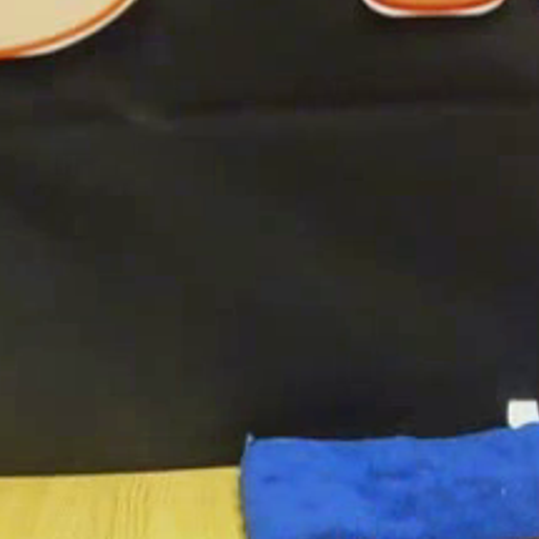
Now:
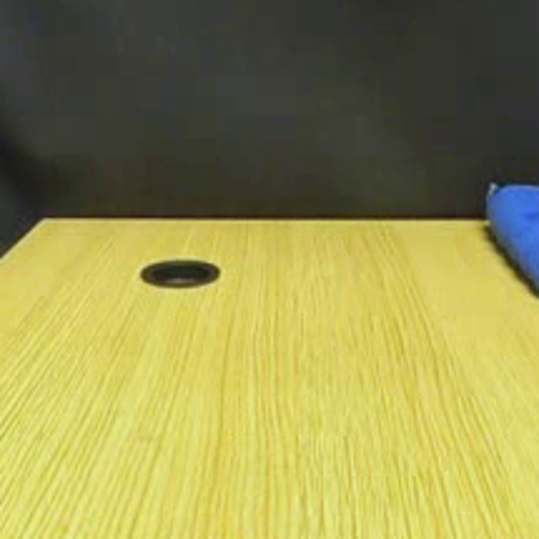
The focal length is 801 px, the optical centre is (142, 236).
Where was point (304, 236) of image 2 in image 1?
[57, 500]
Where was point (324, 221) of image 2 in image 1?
[79, 476]
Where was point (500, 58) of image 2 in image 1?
[237, 315]
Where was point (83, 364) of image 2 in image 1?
out of view
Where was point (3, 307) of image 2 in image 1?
out of view
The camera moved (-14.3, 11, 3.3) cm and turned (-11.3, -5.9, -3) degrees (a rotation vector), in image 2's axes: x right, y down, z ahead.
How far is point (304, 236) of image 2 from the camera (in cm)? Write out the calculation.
Same point in image 1: (57, 500)
Lens distortion: too large to triangulate
Estimated depth: about 62.0 cm
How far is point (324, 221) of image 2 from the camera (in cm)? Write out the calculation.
Same point in image 1: (79, 476)
Lens distortion: too large to triangulate
Estimated depth: about 64.9 cm
